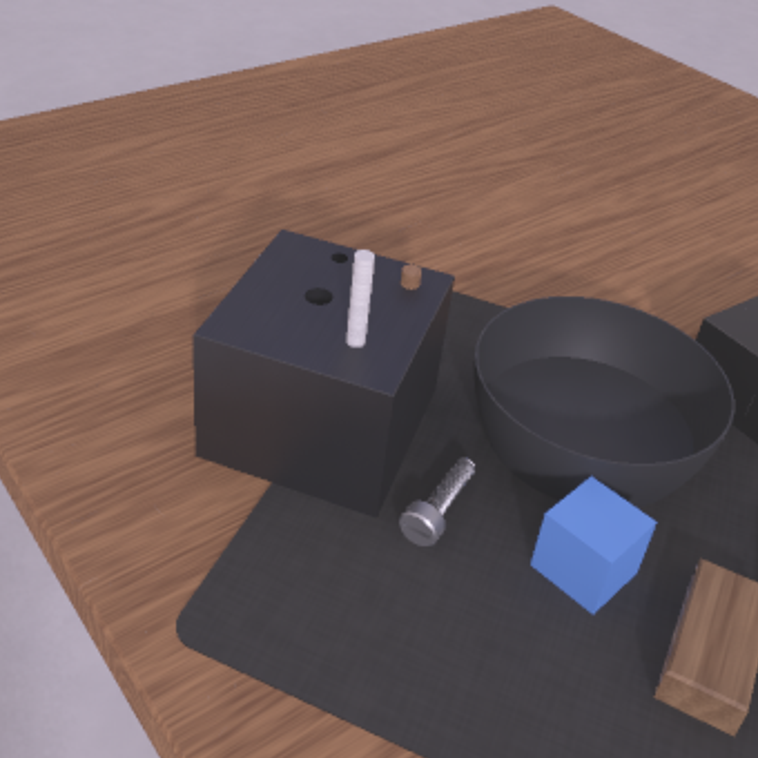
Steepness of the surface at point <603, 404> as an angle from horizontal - 0°
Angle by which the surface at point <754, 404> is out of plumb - 0°
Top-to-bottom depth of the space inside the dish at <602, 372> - 35 mm
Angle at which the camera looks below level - 41°
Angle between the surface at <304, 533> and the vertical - 90°
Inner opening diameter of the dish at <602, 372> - 124 mm
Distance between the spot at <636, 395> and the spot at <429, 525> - 160 mm
